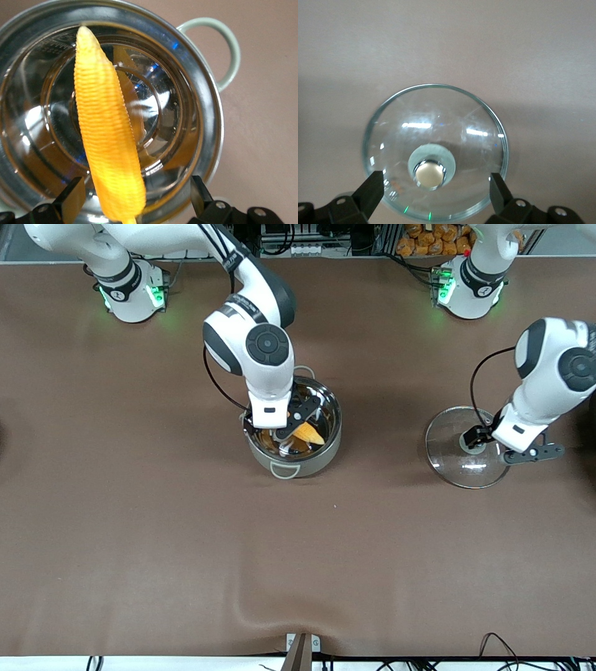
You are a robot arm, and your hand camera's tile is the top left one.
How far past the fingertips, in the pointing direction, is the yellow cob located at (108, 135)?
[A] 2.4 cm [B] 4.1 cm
A
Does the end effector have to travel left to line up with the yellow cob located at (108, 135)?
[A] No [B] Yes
B
